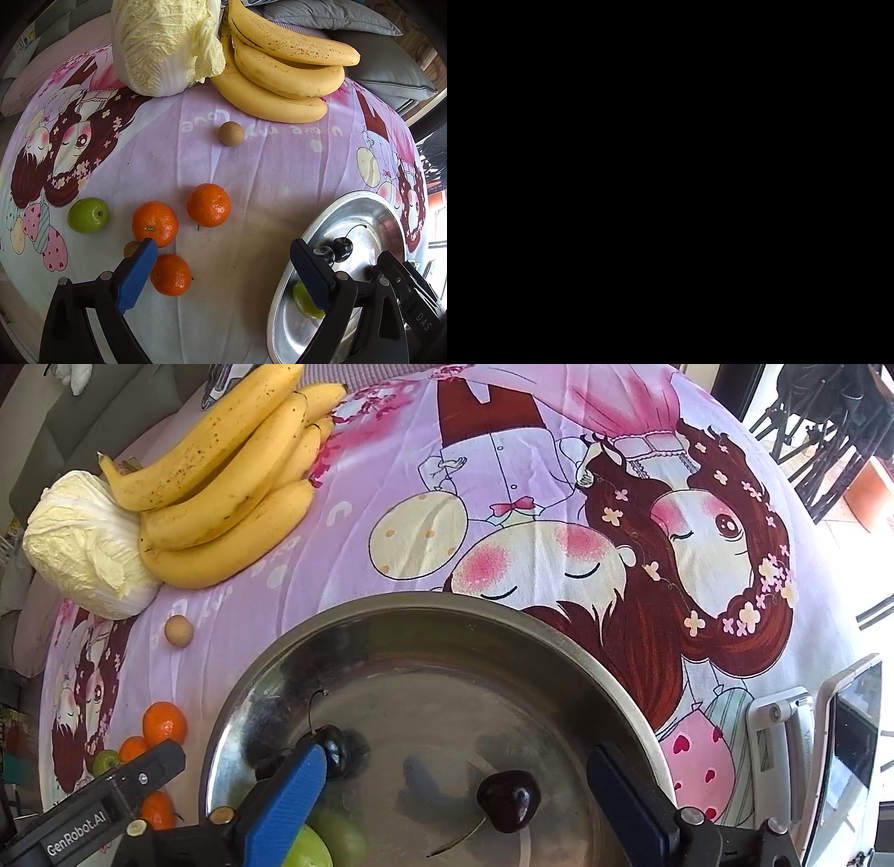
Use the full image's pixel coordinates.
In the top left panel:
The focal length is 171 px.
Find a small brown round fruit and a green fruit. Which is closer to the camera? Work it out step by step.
Small brown round fruit: at (231, 134), depth: about 15.4 cm
Green fruit: at (88, 215), depth: about 12.2 cm
Depths: 12.2 < 15.4
Closer to the camera: green fruit
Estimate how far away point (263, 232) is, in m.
0.15
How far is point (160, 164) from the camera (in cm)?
16.0
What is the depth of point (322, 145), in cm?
17.8
